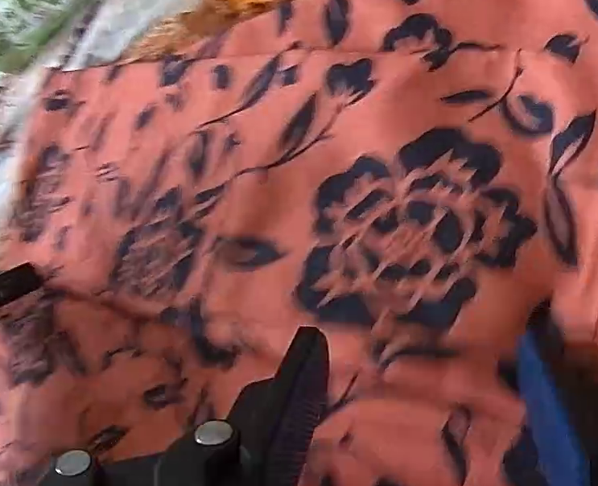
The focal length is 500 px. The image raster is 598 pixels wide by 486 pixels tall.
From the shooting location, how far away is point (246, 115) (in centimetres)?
22.8

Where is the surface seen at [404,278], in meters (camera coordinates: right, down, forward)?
(0.033, 0.012, 0.155)

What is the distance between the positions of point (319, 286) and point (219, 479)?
0.101 m

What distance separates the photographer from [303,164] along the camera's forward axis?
19.7 centimetres

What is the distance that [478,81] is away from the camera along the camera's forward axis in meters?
0.161

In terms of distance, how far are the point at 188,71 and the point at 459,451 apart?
242mm

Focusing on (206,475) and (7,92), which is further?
(7,92)

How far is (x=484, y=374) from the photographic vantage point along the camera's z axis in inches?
5.16

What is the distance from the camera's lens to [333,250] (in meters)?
0.175

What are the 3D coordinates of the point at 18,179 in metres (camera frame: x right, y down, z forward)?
(-0.250, -0.049, 0.383)

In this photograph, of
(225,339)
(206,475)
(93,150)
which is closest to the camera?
(206,475)

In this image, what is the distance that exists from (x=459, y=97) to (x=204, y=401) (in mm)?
151

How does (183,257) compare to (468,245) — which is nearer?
(468,245)

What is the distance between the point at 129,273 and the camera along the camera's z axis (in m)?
0.246

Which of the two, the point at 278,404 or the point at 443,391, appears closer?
the point at 278,404

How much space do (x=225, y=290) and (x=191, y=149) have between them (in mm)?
85

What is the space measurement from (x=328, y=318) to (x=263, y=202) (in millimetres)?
60

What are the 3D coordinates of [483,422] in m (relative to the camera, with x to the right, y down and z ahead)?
(0.049, 0.052, 0.126)

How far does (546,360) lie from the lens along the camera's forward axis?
9.6 centimetres

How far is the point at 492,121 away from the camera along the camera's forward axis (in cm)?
15.2

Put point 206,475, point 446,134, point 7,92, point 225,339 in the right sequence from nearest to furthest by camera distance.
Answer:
point 206,475 < point 446,134 < point 225,339 < point 7,92

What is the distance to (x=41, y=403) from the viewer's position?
0.723 feet
